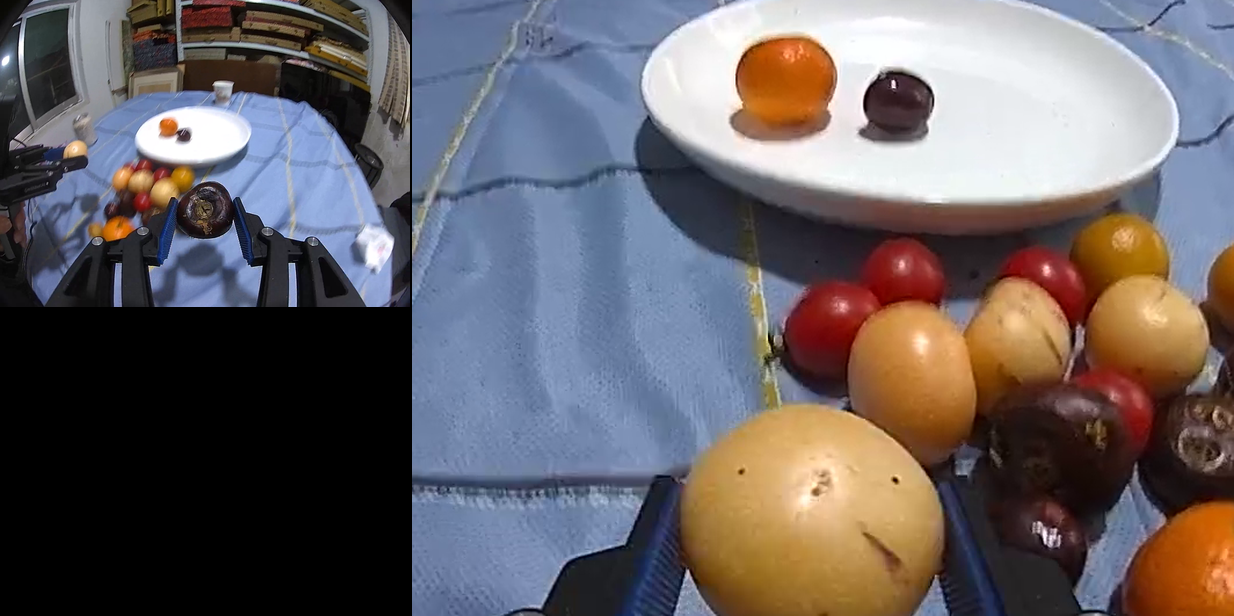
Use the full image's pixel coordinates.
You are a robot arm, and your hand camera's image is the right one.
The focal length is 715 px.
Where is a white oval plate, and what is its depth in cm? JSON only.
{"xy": [1051, 160], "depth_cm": 31.0}
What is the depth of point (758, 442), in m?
0.11
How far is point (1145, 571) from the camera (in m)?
0.15
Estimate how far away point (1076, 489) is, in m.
0.17
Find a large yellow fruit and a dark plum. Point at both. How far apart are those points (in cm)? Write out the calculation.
Large yellow fruit: at (812, 531), depth ≈ 9.8 cm
Dark plum: at (897, 100), depth ≈ 30.8 cm
Gap in the image plane ≈ 13.4 cm
Depth gap = 30.8 − 9.8 = 21.0 cm
Straight-line distance = √(gap in the image plane² + depth gap²) = √(13.4² + 21.0²) = 24.9 cm
